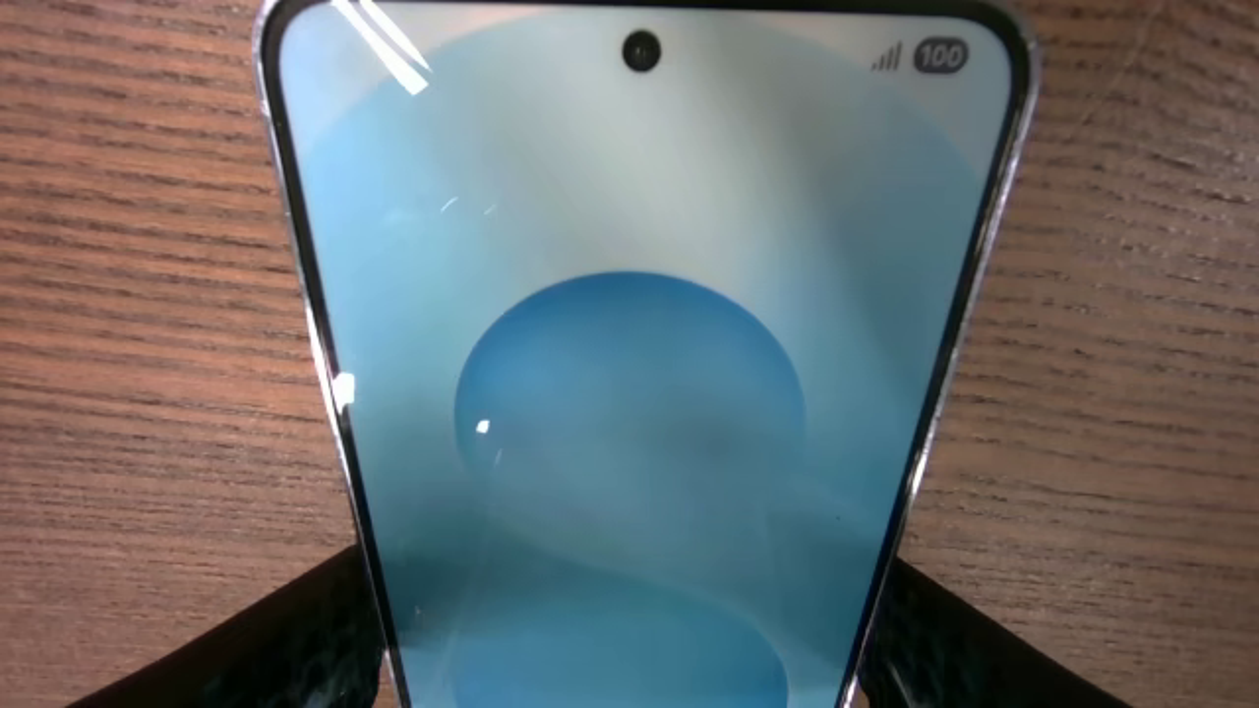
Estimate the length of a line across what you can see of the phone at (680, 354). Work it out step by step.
Real span ≈ 6.9 cm
Opposite edges: (315, 354), (953, 354)
Span in the image = 953 − 315 = 638 px
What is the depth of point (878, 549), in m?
0.081
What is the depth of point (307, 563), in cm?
9.3
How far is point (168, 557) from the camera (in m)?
0.093
